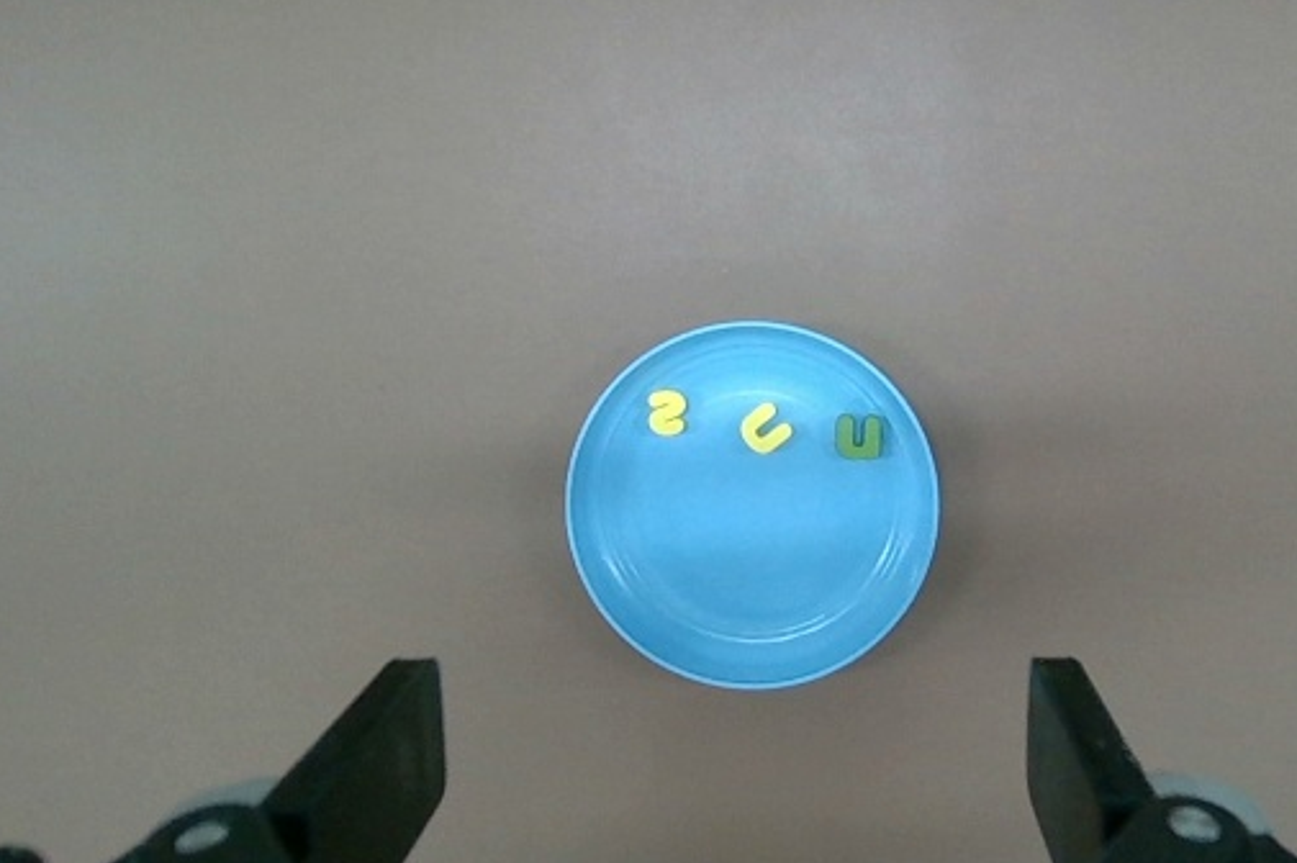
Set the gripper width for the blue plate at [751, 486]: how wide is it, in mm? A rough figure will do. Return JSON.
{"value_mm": 198}
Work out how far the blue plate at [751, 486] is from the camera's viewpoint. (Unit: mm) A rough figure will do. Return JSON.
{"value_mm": 547}
